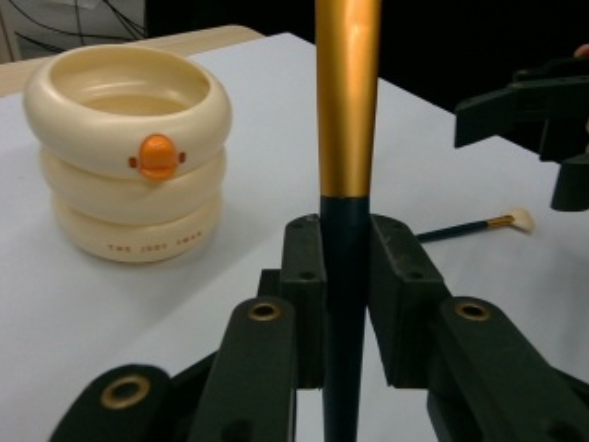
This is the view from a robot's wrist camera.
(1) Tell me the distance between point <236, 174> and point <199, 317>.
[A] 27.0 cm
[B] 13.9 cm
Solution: B
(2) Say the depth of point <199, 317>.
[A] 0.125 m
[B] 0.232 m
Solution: B
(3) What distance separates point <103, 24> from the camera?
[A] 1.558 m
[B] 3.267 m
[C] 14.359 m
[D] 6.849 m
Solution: A
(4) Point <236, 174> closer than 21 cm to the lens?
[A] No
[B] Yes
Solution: A
